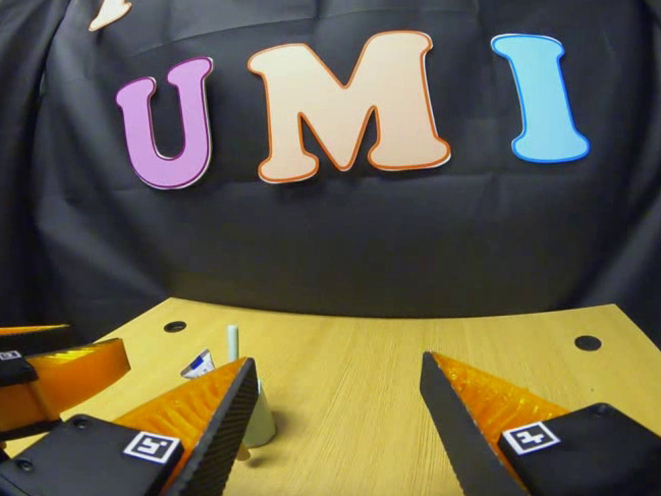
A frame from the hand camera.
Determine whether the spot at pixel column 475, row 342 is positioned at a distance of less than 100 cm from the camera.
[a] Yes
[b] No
a

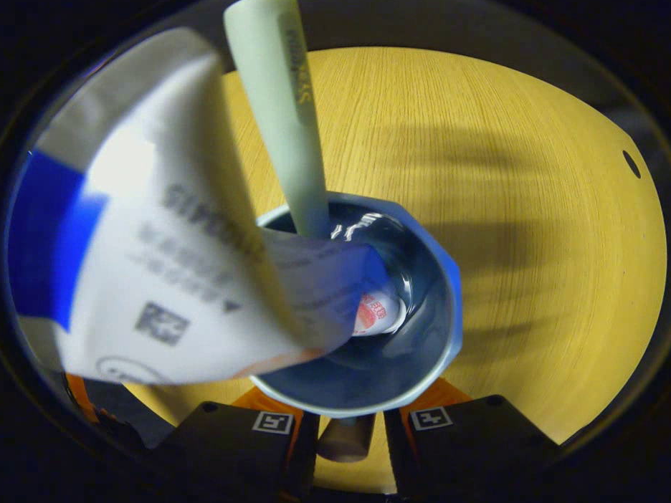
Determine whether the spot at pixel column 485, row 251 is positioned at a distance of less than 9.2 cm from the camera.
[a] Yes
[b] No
b

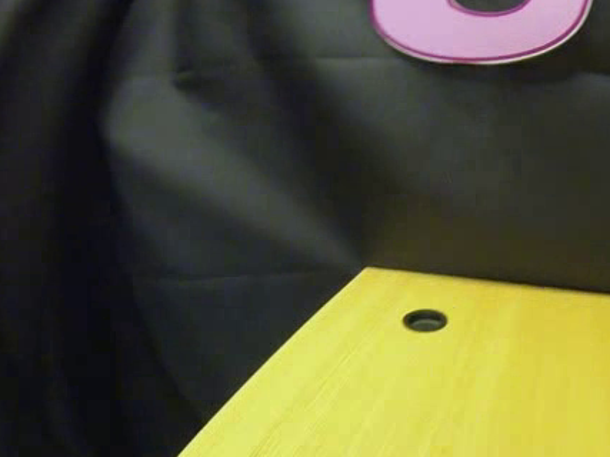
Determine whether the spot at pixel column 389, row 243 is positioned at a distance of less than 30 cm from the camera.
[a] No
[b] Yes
a

